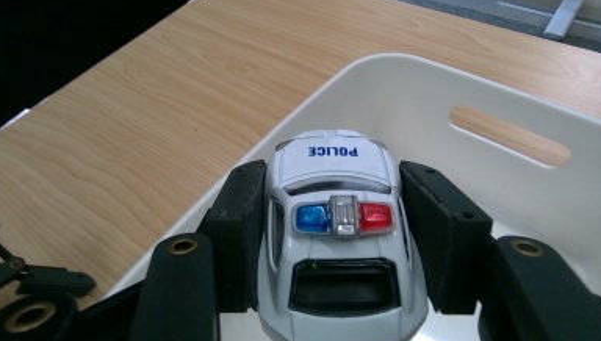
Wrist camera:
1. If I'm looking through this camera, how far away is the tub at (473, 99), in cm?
approx. 20.7 cm
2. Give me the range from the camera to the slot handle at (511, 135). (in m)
approx. 0.287 m
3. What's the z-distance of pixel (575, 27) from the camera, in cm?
approx. 136.1 cm
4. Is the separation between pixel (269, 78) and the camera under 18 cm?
no
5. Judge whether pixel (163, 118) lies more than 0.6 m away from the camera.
no
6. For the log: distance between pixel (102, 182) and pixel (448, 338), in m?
approx. 0.290 m
